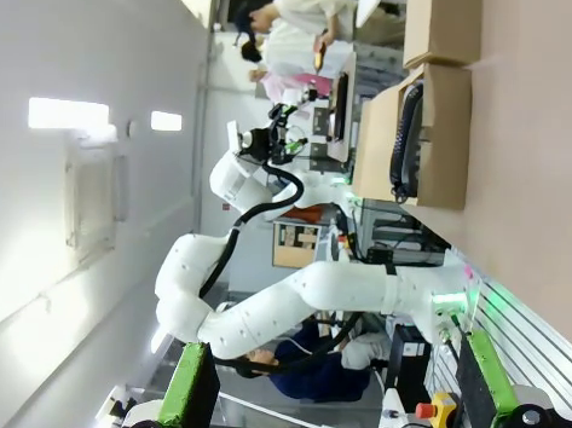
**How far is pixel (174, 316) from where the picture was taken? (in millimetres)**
Pixel (174, 316) sits about 948 mm away.

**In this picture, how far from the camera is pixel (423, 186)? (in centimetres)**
Maybe 69.6 cm.

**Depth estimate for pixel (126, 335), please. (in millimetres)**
3744 mm, roughly.

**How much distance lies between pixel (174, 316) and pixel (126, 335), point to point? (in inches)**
They're about 124.7 in apart.

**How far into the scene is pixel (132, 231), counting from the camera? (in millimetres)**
Looks like 3888 mm.

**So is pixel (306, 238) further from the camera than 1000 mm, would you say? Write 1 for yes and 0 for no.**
1

